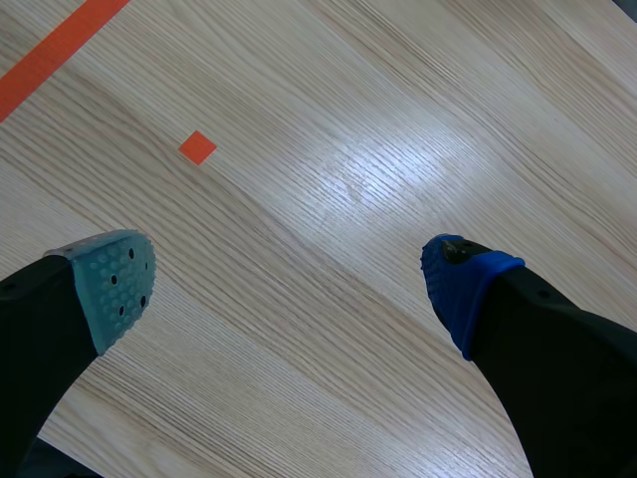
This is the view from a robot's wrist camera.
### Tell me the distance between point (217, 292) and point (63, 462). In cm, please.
14.3

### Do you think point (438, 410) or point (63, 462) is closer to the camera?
point (63, 462)

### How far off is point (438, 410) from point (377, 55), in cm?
30.0

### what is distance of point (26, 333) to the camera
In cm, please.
7.5

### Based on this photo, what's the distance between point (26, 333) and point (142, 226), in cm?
21.0

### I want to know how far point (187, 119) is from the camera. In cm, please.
28.9

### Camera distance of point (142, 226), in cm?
27.2

